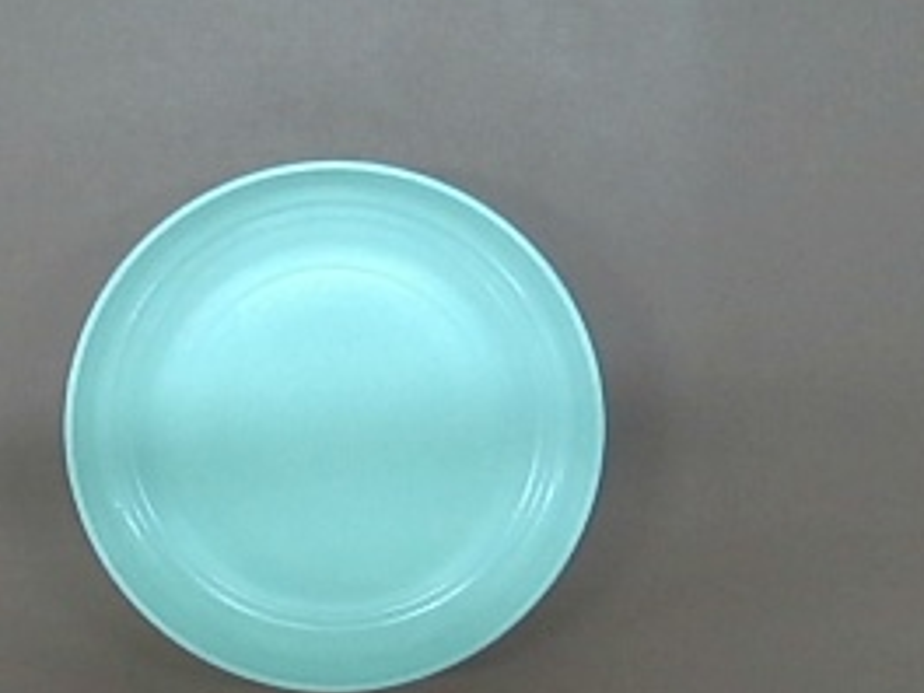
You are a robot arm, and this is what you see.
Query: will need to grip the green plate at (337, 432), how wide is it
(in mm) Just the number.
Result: 199
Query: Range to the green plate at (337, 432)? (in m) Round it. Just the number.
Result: 0.52
